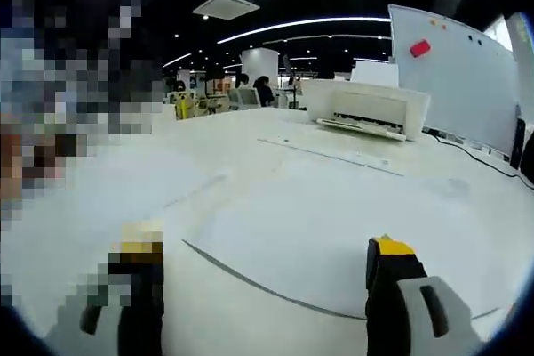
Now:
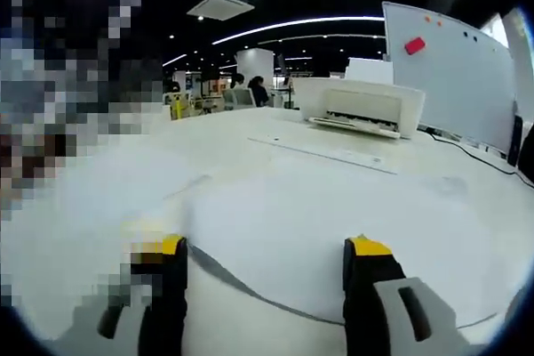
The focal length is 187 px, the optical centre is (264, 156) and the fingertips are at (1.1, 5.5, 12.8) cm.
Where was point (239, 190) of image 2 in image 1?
[252, 192]
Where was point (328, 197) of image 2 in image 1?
[340, 198]
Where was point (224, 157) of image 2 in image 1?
[234, 158]
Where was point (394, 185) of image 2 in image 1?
[401, 187]
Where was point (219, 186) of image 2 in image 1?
[231, 188]
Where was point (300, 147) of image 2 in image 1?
[310, 148]
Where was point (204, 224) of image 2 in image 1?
[217, 226]
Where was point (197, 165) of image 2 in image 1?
[205, 167]
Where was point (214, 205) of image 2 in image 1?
[227, 206]
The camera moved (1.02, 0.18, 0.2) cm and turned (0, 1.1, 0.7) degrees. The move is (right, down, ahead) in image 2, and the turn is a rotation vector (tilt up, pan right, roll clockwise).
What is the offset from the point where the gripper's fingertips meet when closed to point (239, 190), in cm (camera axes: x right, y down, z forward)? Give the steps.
In image 1: (252, 192)
Lens distortion: small
Without the rotation = (252, 192) rotated by (0, -1.1, -0.7) degrees = (249, 192)
Parallax in x = 249 - 239 = 10 px
Pixels from centre = 249 - 264 = -15 px
Depth = (focal length * move right - pixels from centre * move ahead) / parallax = (187 * 1.02 - (-15) * 0.2) / 10 = (190.74 - (-3)) / 10 = 193.74 / 10 = 19.4 cm
Right of the camera: about -2.6 cm
Down from the camera: about 3.7 cm
Offset = (right, down, depth) - fingertips = (-2.6, 3.7, 19.4) - (1.1, 5.5, 12.8) = (-3.7, -1.8, 6.6) cm
Between the fingers? no
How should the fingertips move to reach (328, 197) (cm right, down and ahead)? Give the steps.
In image 1: (340, 198)
Lens distortion: small
Without the rotation = (340, 198) rotated by (0, -1.1, -0.7) degrees = (336, 197)
Parallax in x = 336 - 328 = 8 px, too small to triangulate
Depth by eye: about 17.7 cm
Right of the camera: about 6.4 cm
Down from the camera: about 4.1 cm
Offset = (right, down, depth) - fingertips = (6.4, 4.1, 17.7) - (1.1, 5.5, 12.8) = (5.3, -1.4, 4.9) cm
Between the fingers? no
